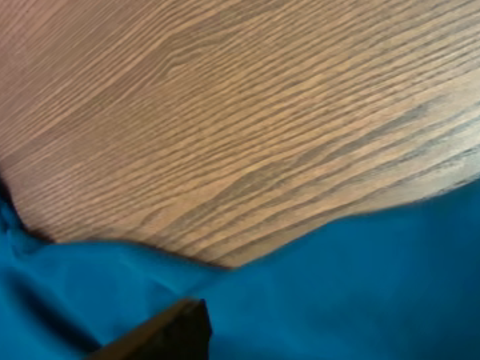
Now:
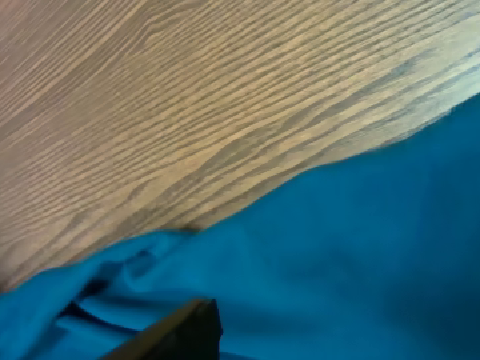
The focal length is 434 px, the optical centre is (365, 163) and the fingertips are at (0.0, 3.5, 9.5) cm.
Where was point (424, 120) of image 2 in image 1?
[435, 163]
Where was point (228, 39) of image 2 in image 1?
[248, 75]
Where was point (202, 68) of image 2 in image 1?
[221, 101]
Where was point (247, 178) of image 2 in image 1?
[260, 209]
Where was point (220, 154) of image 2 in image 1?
[235, 185]
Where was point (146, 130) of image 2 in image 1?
[163, 157]
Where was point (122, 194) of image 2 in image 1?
[135, 219]
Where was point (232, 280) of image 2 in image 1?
[247, 322]
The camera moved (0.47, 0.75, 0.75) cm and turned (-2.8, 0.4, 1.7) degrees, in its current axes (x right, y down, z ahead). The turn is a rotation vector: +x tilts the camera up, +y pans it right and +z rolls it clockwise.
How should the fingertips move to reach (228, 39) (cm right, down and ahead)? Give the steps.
In image 1: (248, 75)
Lens distortion: small
Corrected for the turn = (248, 75) rotated by (2.8, -0.4, -1.7) degrees = (241, 56)
Disparity in y = 56 - 39 = 17 px
Pixels from centre = 56 - 163 = -107 px
Depth = (focal length × move down - pixels from centre × move ahead) / disparity = (434 × 0.75 - (-107) × 0.75) / 17 = (325.5 - (-80.25)) / 17 = 405.75 / 17 = 23.9 cm
Right of the camera = (x - centre x) × depth / focal length = (228 - 365) × 23.9 / 434 = -7.5 cm
Down from the camera = (y - centre y) × depth / focal length = (39 - 163) × 23.9 / 434 = -6.8 cm
From the fingertips = (right, down, depth) - fingertips = (-7.5, -6.8, 23.9) - (0.0, 3.5, 9.5) = (-7.5, -10.3, 14.4) cm
Would closing now pinch that exact spot? no
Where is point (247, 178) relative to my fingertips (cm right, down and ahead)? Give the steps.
In image 1: (260, 209)
Lens distortion: small
Corrected for the turn = (260, 209) rotated by (2.8, -0.4, -1.7) degrees = (258, 191)
Disparity in y = 191 - 178 = 13 px
Pixels from centre = 191 - 163 = 28 px
Depth = (focal length × move down - pixels from centre × move ahead) / disparity = (434 × 0.75 - 28 × 0.75) / 13 = (325.5 - 21) / 13 = 304.5 / 13 = 23.4 cm
Right of the camera = (x - centre x) × depth / focal length = (247 - 365) × 23.4 / 434 = -6.4 cm
Down from the camera = (y - centre y) × depth / focal length = (178 - 163) × 23.4 / 434 = 0.8 cm
From the fingertips = (right, down, depth) - fingertips = (-6.4, 0.8, 23.4) - (0.0, 3.5, 9.5) = (-6.4, -2.7, 13.9) cm
Would closing now pinch that exact spot? no
